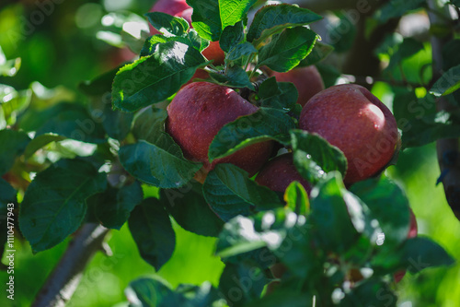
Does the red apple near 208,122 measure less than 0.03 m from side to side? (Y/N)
N
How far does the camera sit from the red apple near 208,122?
around 0.523 m
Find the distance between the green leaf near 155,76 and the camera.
around 0.496 m
